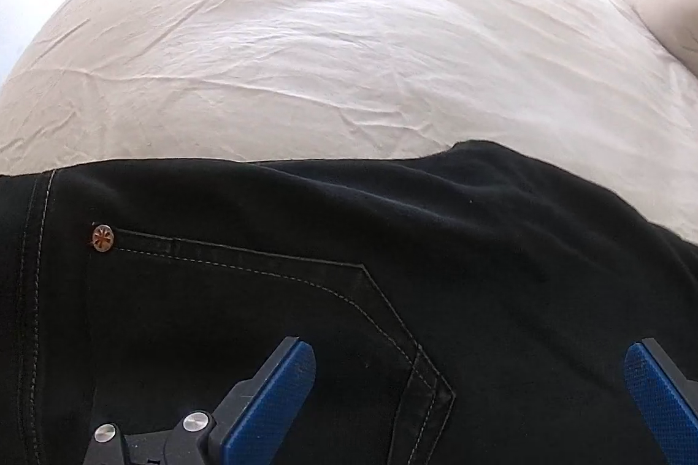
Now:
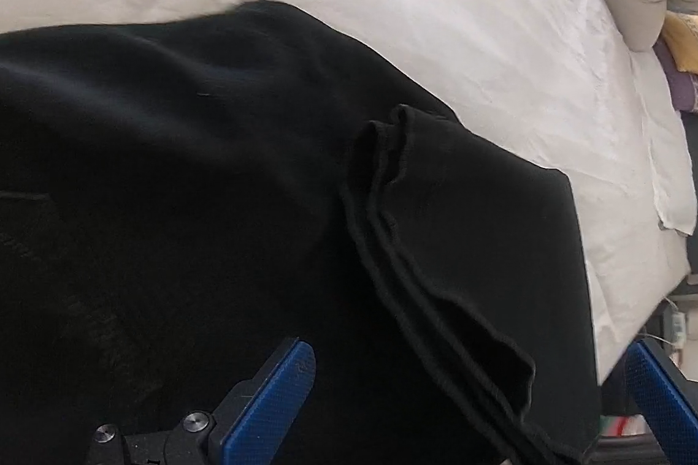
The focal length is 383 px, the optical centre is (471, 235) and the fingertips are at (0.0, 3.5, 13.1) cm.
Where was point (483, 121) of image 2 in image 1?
[635, 203]
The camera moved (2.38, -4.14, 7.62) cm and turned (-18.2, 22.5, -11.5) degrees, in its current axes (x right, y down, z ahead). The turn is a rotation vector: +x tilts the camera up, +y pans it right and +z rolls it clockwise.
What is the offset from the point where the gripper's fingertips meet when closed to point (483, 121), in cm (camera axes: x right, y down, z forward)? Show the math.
Same point in image 1: (635, 203)
Lens distortion: too large to triangulate
Estimated depth: about 31.6 cm
Right of the camera: about 1.0 cm
Down from the camera: about -9.7 cm
Offset = (right, down, depth) - fingertips = (1.0, -9.7, 31.6) - (0.0, 3.5, 13.1) = (1.0, -13.2, 18.5) cm
Between the fingers? no
